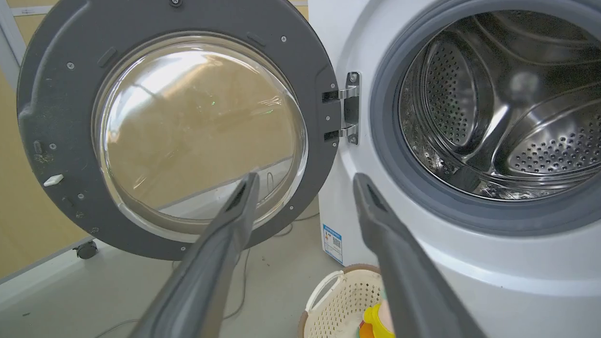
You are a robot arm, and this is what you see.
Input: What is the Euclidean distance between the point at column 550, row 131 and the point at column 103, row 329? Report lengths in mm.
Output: I get 1203mm.
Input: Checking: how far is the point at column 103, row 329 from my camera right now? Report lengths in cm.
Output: 58.5cm, roughly.
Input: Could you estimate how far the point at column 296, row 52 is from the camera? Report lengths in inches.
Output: Roughly 14.1in from the viewpoint.
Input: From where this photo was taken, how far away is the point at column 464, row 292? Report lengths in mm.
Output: Its depth is about 395mm.
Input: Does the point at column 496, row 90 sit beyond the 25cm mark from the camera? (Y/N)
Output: Y
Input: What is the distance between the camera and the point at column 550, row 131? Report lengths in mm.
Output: Close to 512mm.
